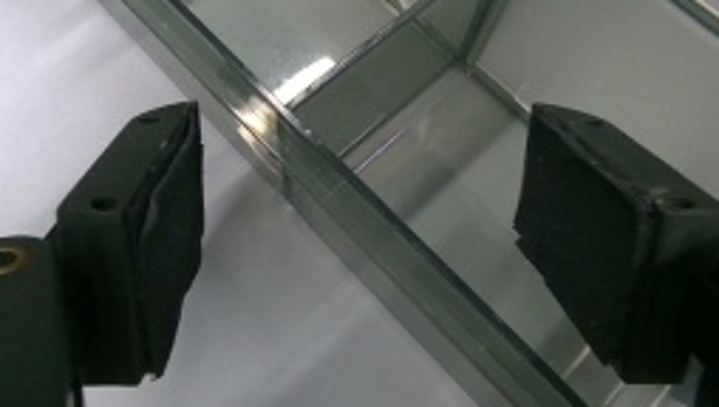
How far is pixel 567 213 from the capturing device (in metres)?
0.076

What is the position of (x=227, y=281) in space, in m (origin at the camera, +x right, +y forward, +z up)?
(-0.023, 0.109, -0.014)

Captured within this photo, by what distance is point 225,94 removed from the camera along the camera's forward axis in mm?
83

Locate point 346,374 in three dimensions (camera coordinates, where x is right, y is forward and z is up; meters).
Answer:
(-0.002, 0.106, -0.028)

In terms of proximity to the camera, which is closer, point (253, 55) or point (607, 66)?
point (607, 66)

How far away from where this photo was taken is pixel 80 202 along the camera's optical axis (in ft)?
0.203

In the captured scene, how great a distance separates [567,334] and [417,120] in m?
0.047

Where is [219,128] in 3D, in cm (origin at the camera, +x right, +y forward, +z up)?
(-2.7, 11.6, 1.4)

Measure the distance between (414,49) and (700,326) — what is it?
5.4 centimetres

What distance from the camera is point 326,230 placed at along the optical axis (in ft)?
0.354

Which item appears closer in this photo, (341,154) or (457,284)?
(457,284)

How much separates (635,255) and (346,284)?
0.056 m

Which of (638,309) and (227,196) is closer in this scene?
(638,309)

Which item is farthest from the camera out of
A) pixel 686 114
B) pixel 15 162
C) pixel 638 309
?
pixel 15 162

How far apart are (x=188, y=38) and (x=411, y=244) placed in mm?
41

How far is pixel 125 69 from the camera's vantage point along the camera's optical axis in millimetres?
120

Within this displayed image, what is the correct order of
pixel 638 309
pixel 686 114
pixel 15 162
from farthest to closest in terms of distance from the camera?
1. pixel 15 162
2. pixel 686 114
3. pixel 638 309

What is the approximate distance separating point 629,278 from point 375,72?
1.71 inches

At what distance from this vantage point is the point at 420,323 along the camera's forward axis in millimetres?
102

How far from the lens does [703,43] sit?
0.082m

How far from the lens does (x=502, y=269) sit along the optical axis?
113mm

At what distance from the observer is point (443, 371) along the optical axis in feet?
0.353
